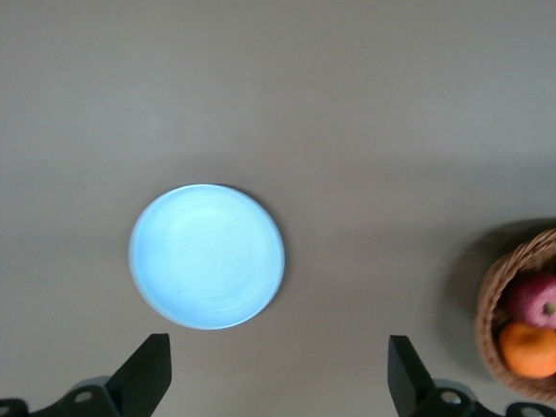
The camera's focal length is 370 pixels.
What left-right shift would put the TCP in line with the light blue plate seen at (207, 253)?
11.9 cm left, more or less.
How far do the arm's fingertips sit from the apple seen at (540, 301)?
Roughly 39.8 cm.
Looking down the gripper's axis, how far ahead of the tips is the light blue plate?
Looks like 33.7 cm.
Left/right offset of the orange fruit with respect to the end effector?
About 29.8 cm right, I think.
Need depth of the orange fruit from the camera.
Looks like 46.0 cm.
